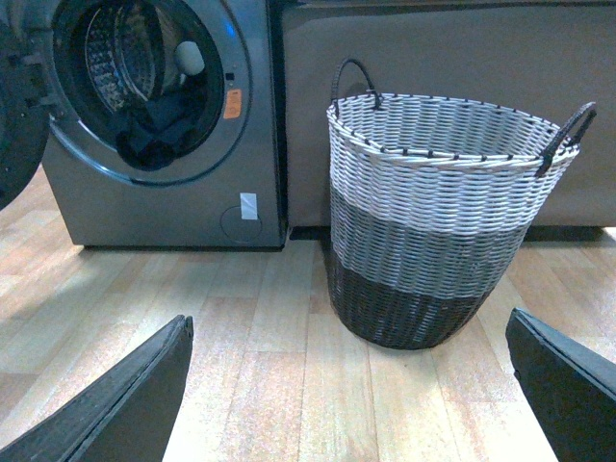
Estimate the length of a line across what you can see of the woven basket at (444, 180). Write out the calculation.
Physical span ≈ 54.6 cm
Edge pixels: (418, 347), (463, 100)
Span in pixels = √((463 − 418)² + (347 − 100)²) = 251 px
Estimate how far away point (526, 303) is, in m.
0.912
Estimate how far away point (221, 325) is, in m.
0.860
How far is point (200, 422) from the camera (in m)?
0.655
